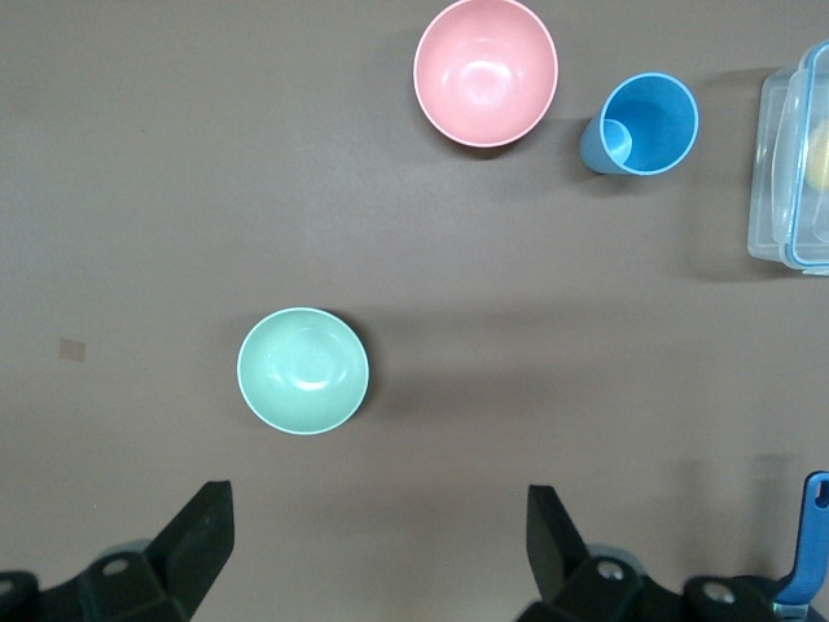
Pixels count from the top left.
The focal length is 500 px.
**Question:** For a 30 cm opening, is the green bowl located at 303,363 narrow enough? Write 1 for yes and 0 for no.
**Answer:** 1

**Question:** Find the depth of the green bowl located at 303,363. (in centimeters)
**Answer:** 56.0 cm

